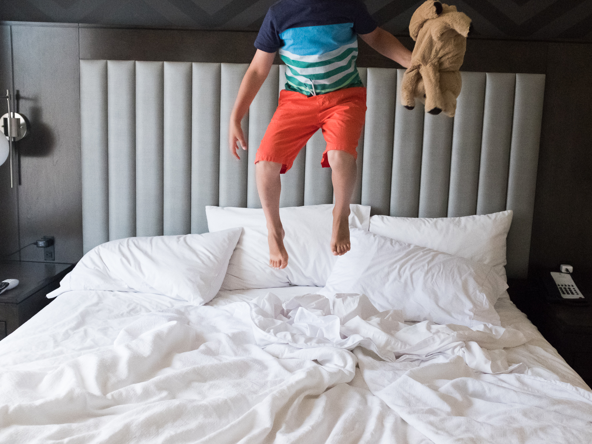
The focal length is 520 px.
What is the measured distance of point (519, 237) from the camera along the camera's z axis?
2.72 meters

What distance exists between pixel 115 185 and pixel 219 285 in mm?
845

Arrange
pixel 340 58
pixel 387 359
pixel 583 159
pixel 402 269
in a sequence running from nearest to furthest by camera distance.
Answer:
pixel 340 58 < pixel 387 359 < pixel 402 269 < pixel 583 159

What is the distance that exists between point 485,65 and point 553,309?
1.25 m

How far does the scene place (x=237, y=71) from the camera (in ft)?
8.66

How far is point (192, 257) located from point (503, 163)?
1.64 metres

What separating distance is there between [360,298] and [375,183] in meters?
0.85

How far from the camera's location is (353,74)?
138 cm

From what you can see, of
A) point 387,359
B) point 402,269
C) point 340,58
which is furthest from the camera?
point 402,269

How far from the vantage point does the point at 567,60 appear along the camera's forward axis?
2626mm

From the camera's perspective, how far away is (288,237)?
101 inches

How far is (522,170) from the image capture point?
2.67 m

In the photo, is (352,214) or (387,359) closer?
(387,359)

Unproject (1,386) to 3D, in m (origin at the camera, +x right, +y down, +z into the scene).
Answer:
(-0.85, 0.48, 1.52)

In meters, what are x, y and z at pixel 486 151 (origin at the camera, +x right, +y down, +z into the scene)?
(0.98, -0.36, 2.67)

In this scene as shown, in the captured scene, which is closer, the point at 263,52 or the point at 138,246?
the point at 263,52

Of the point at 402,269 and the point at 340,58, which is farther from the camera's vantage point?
the point at 402,269

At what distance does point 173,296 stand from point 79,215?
93 centimetres

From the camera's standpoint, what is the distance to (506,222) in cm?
260

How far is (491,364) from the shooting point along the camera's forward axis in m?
1.75

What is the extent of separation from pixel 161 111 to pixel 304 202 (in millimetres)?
878

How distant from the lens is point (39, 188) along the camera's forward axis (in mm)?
2879

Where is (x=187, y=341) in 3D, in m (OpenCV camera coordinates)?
(-0.39, 0.42, 1.86)
